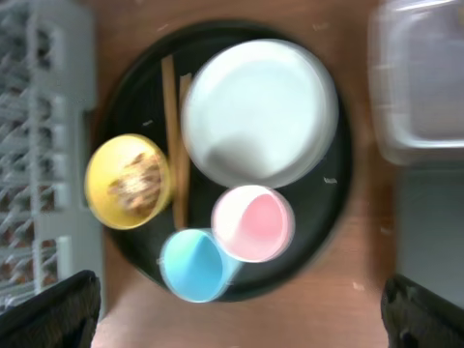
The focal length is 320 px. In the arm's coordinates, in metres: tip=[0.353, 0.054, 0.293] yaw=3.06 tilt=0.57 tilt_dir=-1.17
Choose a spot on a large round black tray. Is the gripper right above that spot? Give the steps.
Large round black tray: pixel (315, 194)
Going straight down, the gripper lands at: (309, 218)
Offset right in the image ≈ 0.007 m
Offset up in the image ≈ 0.029 m
Image right, in the arm's axes = (cos(yaw), sin(yaw)) = (cos(3.06), sin(3.06)) = (-0.997, 0.082)
Image up, in the arm's axes = (-sin(yaw), cos(yaw)) = (-0.082, -0.997)
Move = offset right × image right + offset up × image up = 0.007 × (-0.997, 0.082) + 0.029 × (-0.082, -0.997) = (-0.009, -0.028) m
Goal = tip + move = (0.353, 0.054) + (-0.009, -0.028) = (0.344, 0.026) m
Length of the move = √((-0.009)² + (-0.028)²) = 0.029 m
Lined up (within 0.02 m)? 0.029 ≥ 0.02, so no
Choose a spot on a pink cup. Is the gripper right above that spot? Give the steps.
Pink cup: pixel (253, 221)
Going straight down, the gripper lands at: (309, 218)
Offset right in the image ≈ -0.056 m
Offset up in the image ≈ -0.002 m
Image right, in the arm's axes = (cos(yaw), sin(yaw)) = (cos(3.06), sin(3.06)) = (-0.997, 0.082)
Image up, in the arm's axes = (-sin(yaw), cos(yaw)) = (-0.082, -0.997)
Move = offset right × image right + offset up × image up = -0.056 × (-0.997, 0.082) + (-0.002) × (-0.082, -0.997) = (0.056, -0.003) m
Goal = tip + move = (0.353, 0.054) + (0.056, -0.003) = (0.409, 0.051) m
Length of the move = √(0.056² + (-0.003)²) = 0.056 m
Lined up (within 0.02 m)? 0.056 ≥ 0.02, so no
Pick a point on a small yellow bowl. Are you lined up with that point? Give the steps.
Small yellow bowl: pixel (120, 150)
Going straight down, the gripper lands at: (309, 218)
Offset right in the image ≈ -0.252 m
Offset up in the image ≈ 0.087 m
Image right, in the arm's axes = (cos(yaw), sin(yaw)) = (cos(3.06), sin(3.06)) = (-0.997, 0.082)
Image up, in the arm's axes = (-sin(yaw), cos(yaw)) = (-0.082, -0.997)
Move = offset right × image right + offset up × image up = -0.252 × (-0.997, 0.082) + 0.087 × (-0.082, -0.997) = (0.244, -0.107) m
Goal = tip + move = (0.353, 0.054) + (0.244, -0.107) = (0.597, -0.053) m
Length of the move = √(0.244² + (-0.107)²) = 0.266 m
Lined up (within 0.02 m)? 0.266 ≥ 0.02, so no
